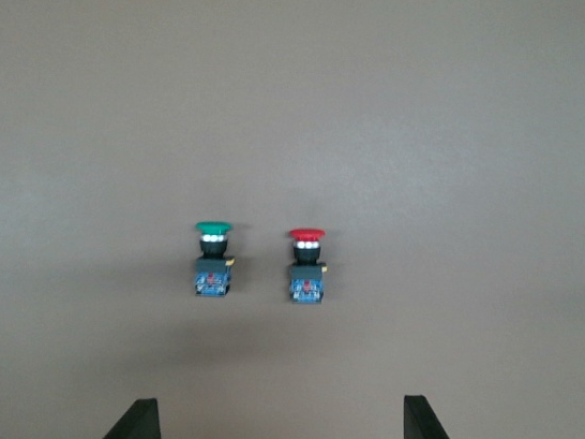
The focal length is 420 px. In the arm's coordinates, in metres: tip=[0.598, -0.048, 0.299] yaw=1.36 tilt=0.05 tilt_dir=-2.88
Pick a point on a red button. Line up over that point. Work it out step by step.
Red button: at (306, 268)
Going straight down, the gripper lands at: (302, 290)
Offset right in the image ≈ 0.005 m
Offset up in the image ≈ 0.023 m
Image right, in the arm's axes = (cos(yaw), sin(yaw)) = (cos(1.36), sin(1.36)) = (0.209, 0.978)
Image up, in the arm's axes = (-sin(yaw), cos(yaw)) = (-0.978, 0.209)
Move = offset right × image right + offset up × image up = 0.005 × (0.209, 0.978) + 0.023 × (-0.978, 0.209) = (-0.021, 0.010) m
Goal = tip + move = (0.598, -0.048) + (-0.021, 0.010) = (0.577, -0.038) m
Distance to move = √((-0.021)² + 0.010²) = 0.023 m
Lined up before the move (within 0.02 m)? 0.023 ≥ 0.02, so no
